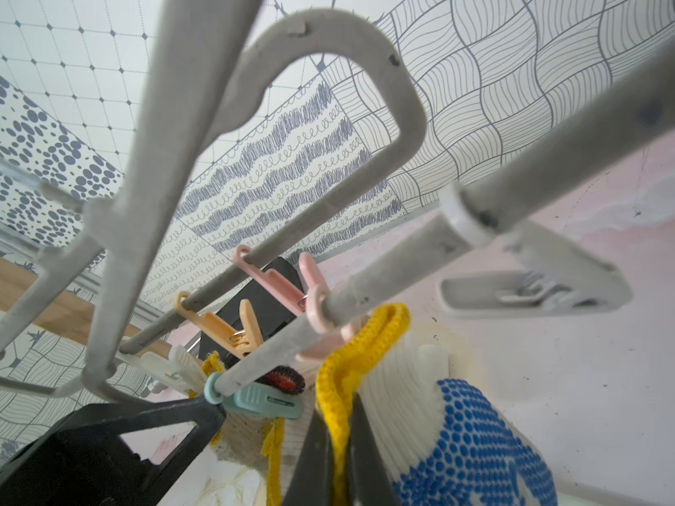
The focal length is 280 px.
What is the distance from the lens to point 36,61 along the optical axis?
406mm

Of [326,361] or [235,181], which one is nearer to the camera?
[326,361]

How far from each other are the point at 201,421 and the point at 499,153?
50.0 centimetres

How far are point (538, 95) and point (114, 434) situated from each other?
0.55 metres

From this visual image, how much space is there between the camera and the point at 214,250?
0.66 meters

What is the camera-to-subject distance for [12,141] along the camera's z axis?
501 mm

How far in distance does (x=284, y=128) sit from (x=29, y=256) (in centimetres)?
72.8

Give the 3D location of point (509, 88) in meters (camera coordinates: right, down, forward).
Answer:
(0.235, -0.210, 0.386)

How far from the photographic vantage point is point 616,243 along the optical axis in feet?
0.97

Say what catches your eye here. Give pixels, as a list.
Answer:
- pink peg (319, 315)
- blue-dotted glove (459, 429)
- orange peg (227, 331)
- free grey peg (533, 285)

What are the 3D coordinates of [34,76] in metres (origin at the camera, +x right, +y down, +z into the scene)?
(-0.463, -0.251, 0.420)

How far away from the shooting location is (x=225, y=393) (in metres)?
0.14

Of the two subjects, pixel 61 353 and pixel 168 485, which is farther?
pixel 61 353

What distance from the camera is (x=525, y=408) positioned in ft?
0.87

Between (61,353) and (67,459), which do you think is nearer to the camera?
(67,459)

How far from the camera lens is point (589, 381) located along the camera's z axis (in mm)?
249

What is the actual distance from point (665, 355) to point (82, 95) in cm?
75.7

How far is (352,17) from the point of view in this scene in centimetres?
7.0
